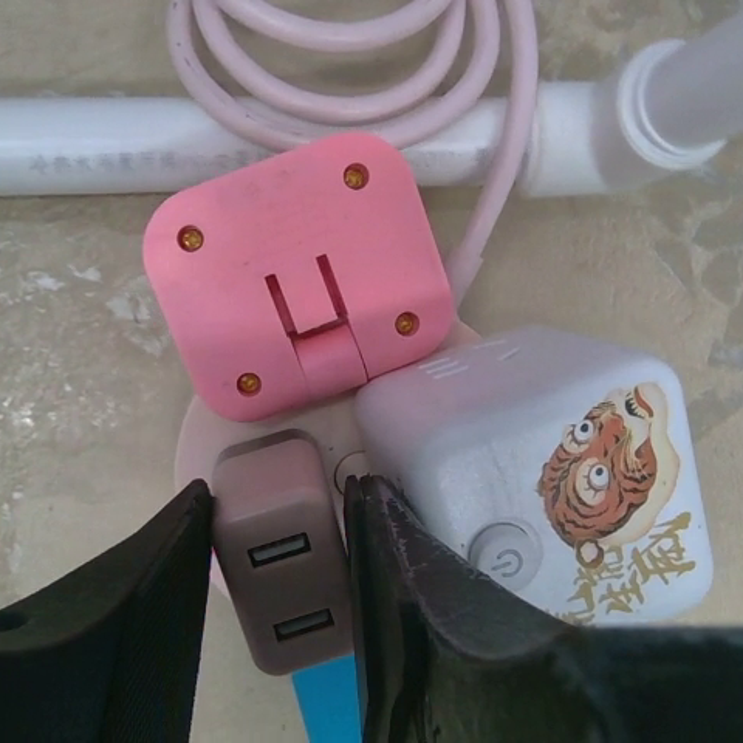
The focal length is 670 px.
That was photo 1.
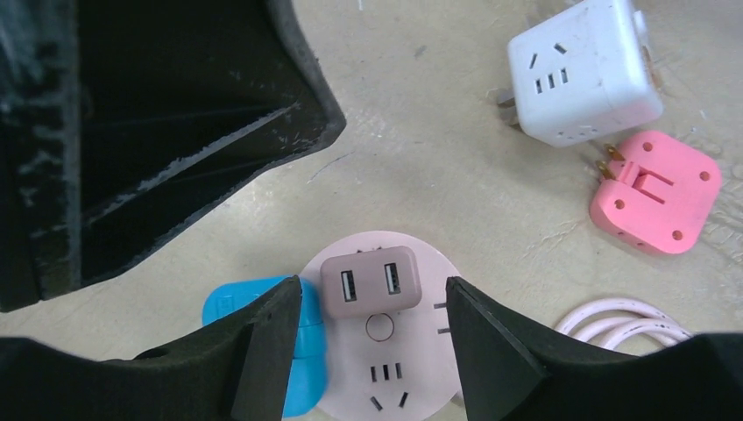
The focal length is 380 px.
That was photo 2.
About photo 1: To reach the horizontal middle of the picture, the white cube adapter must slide left.
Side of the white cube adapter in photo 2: right.
